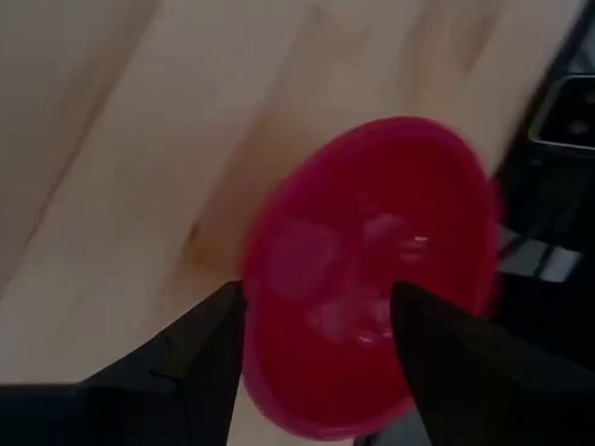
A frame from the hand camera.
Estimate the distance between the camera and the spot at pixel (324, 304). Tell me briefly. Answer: Around 174 mm.
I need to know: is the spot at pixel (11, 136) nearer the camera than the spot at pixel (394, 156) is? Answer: yes
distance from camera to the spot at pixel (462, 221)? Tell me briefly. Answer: It's about 175 mm away.
